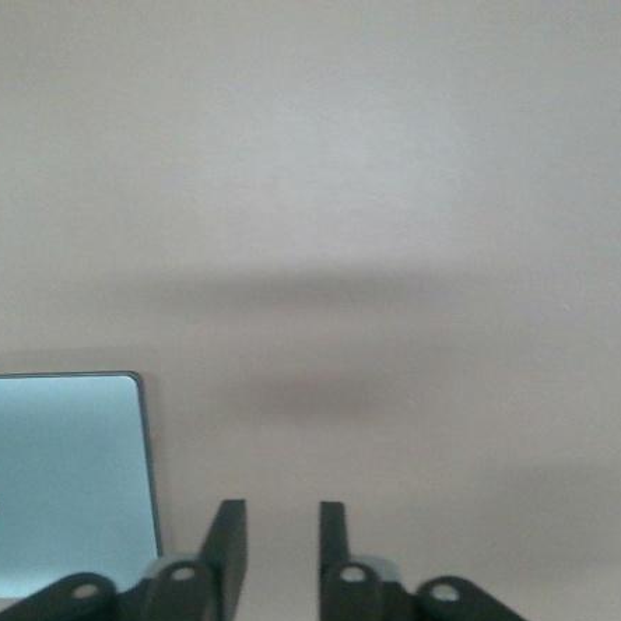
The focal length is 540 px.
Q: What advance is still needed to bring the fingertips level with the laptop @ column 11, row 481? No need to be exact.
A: Close to 30cm.
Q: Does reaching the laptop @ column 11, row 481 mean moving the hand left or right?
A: I'm going with left.
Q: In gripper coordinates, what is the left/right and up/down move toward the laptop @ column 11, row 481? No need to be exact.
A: It's 26cm to the left and 10cm down.
